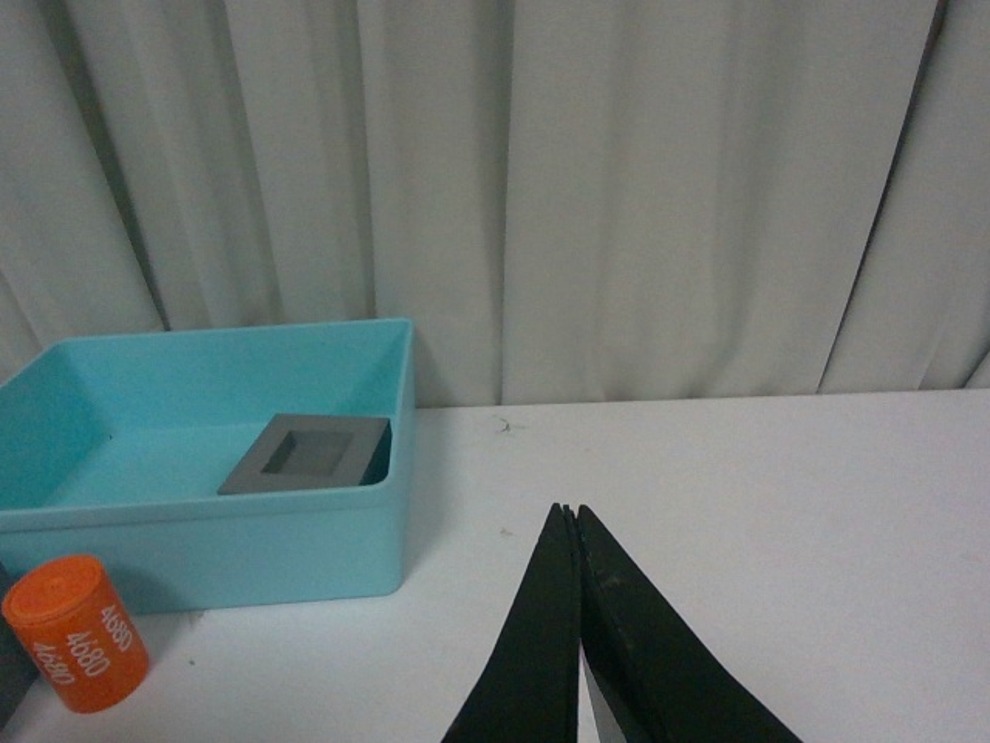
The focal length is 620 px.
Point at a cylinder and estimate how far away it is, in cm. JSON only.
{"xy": [64, 610], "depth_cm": 31.7}
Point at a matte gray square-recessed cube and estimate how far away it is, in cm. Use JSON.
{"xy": [303, 452], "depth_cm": 44.1}
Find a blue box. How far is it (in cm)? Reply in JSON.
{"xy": [126, 429], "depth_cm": 59.1}
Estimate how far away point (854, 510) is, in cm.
48.5
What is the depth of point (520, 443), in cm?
56.5
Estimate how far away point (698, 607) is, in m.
0.411
